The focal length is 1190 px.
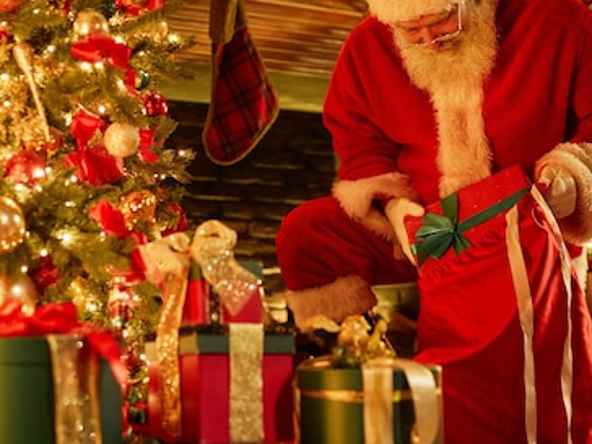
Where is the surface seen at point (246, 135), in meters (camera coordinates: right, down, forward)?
(-0.16, -0.28, 3.91)

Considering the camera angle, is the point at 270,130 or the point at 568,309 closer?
the point at 568,309

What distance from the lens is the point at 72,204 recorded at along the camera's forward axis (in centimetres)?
218

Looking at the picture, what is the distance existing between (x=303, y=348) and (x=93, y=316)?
85cm

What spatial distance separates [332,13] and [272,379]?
2467 millimetres

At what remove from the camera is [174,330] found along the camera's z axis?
5.96 ft

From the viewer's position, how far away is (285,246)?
288 cm

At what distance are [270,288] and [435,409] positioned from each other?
8.76ft

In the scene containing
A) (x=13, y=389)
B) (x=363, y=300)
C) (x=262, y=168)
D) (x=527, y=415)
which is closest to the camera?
(x=13, y=389)

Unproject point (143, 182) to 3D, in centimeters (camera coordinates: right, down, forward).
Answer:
(-35, -9, 273)

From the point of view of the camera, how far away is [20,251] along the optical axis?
6.84 ft

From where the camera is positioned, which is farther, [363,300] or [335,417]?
[363,300]

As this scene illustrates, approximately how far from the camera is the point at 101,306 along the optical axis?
8.05 feet

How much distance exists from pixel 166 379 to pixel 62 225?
19.0 inches

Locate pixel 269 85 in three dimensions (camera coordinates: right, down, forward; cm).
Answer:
(-9, -45, 391)

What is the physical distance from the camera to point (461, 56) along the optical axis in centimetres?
266

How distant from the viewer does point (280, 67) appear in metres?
4.56

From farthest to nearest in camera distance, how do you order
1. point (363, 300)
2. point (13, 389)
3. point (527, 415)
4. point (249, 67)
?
point (249, 67) > point (363, 300) > point (527, 415) > point (13, 389)

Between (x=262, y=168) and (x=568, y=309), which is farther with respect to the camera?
(x=262, y=168)

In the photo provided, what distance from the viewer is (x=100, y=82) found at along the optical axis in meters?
2.31

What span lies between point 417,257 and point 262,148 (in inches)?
88.7

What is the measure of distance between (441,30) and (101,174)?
831 millimetres

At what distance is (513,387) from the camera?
2.36m
